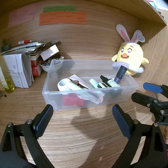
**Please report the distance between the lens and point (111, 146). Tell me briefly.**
Around 5.2in.

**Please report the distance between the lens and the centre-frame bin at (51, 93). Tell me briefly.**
Around 5.7in.

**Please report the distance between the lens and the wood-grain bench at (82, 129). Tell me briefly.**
Around 6.5in.

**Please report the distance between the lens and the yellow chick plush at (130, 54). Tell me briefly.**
Around 12.0in.

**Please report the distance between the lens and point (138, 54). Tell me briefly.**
Around 11.5in.

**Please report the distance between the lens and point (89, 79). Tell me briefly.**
Around 12.7in.

